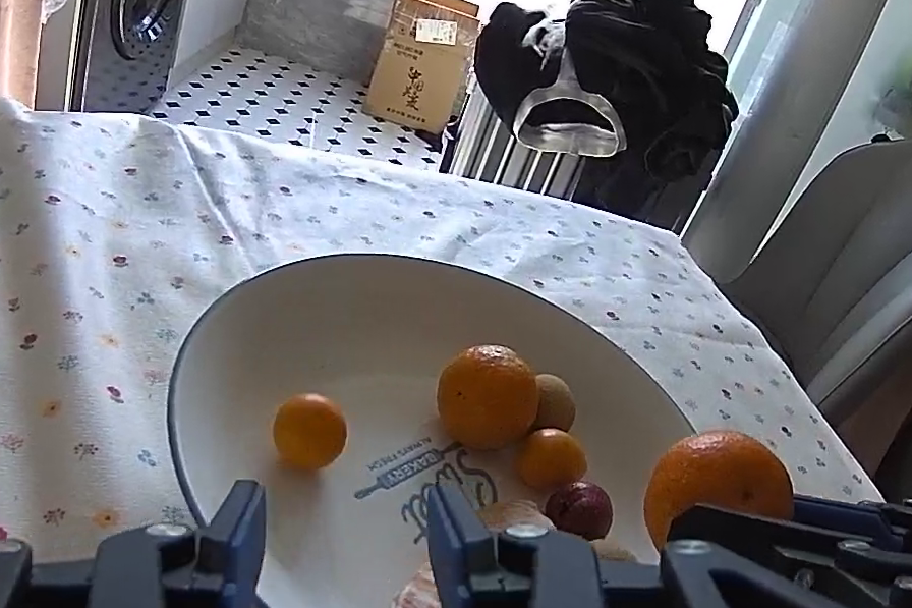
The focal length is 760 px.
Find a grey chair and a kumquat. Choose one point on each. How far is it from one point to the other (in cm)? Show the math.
Grey chair: pixel (888, 271), depth ≈ 91.3 cm
Kumquat: pixel (552, 459), depth ≈ 27.2 cm
Offset in the image plane ≈ 73.1 cm
Depth offset = 91.3 − 27.2 = 64.1 cm
Straight-line distance = √(offset in the image plane² + depth offset²) = √(73.1² + 64.1²) = 97.2 cm
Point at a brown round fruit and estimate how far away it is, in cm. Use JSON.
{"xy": [554, 403], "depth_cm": 29.1}
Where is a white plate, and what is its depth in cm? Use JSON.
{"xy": [195, 373], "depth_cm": 23.9}
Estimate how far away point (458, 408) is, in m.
0.280
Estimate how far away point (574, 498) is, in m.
0.257
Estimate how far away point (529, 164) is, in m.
1.250
